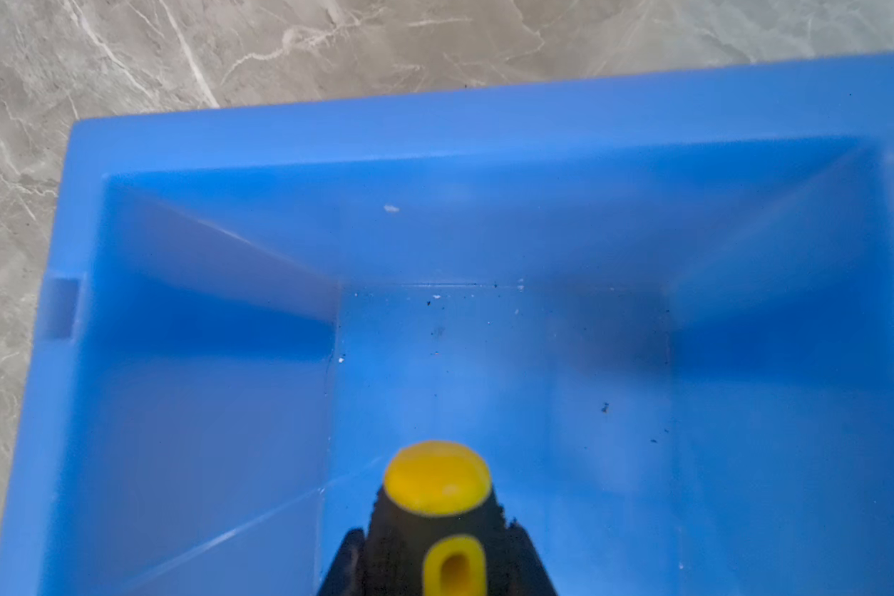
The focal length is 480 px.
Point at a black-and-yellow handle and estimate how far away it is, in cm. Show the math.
Location: (436, 574)
Endpoints: (363, 580), (507, 580)
Apparent size = 507 - 363 = 144 px
True size ~ 2.2 cm
Depth = focal length * true size / apparent size = 480 * 2.2 / 144 = 7.3 cm
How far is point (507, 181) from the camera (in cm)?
9.0
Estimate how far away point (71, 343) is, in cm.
9.2
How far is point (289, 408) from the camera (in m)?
0.162
